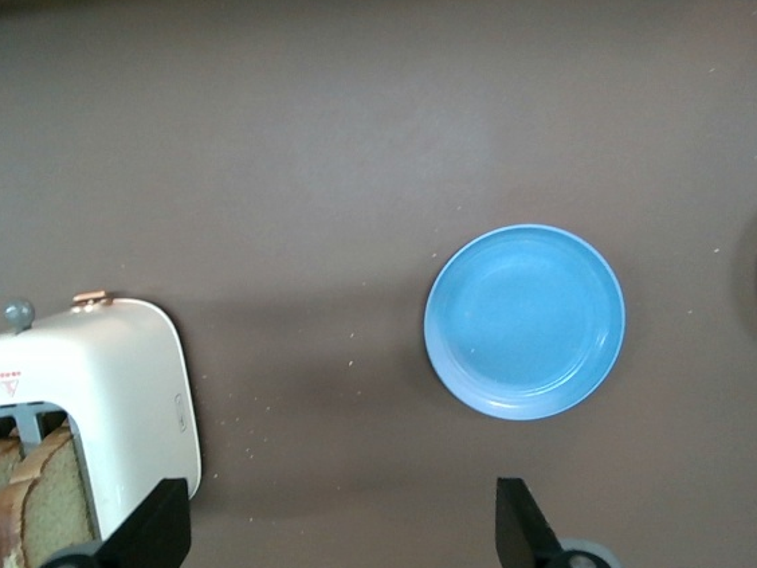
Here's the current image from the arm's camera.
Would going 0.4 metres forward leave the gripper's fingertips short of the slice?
No

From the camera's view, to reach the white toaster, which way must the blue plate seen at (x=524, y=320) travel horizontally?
Left

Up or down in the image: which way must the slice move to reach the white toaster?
Up

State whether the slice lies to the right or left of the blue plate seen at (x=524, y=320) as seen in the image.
Left

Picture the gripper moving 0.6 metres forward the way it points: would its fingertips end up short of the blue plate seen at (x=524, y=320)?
No

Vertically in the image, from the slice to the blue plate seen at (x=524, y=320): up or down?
Up

